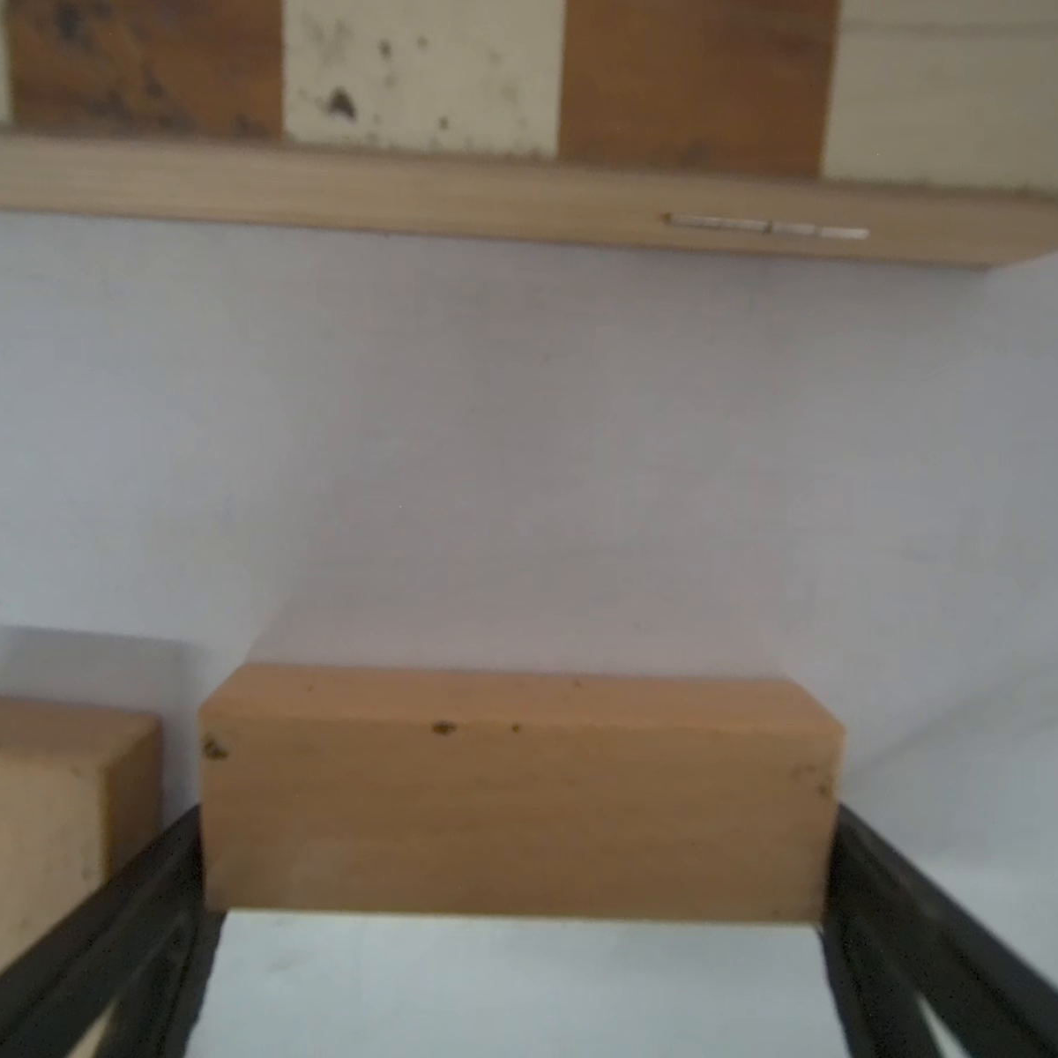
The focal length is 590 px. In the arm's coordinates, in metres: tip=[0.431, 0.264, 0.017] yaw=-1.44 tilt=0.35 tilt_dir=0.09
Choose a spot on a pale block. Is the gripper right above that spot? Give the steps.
Pale block: at (514, 788)
Spot straight below the gripper: (516, 844)
Gap right in the image ~ -0.001 m
Gap up in the image ~ 0.018 m
Image right, in the arm's axes = (cos(yaw), sin(yaw)) = (cos(-1.44), sin(-1.44)) = (0.130, -0.991)
Image up, in the arm's axes = (-sin(yaw), cos(yaw)) = (0.991, 0.130)
Move = gap right * image right + gap up * image up = -0.001 * (0.130, -0.991) + 0.018 * (0.991, 0.130) = (0.018, 0.003) m
New position = tip + move = (0.431, 0.264) + (0.018, 0.003) = (0.449, 0.267) m
Length of the move = sqrt(0.018**2 + 0.003**2) = 0.018 m
Lined up (within 0.02 m)? 0.018 < 0.02, so yes
